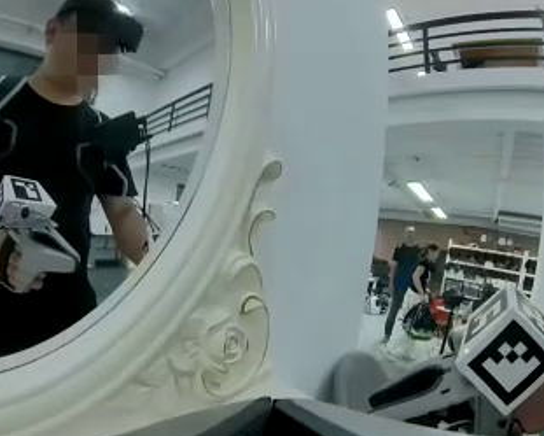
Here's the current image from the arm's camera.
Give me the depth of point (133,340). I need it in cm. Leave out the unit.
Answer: 19.3
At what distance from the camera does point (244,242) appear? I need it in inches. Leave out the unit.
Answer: 12.2
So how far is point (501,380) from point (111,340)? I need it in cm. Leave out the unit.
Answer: 31.9
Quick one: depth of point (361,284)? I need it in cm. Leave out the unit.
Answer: 70.4
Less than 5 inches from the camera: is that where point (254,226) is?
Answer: No
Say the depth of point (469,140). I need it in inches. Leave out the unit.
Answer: 98.0
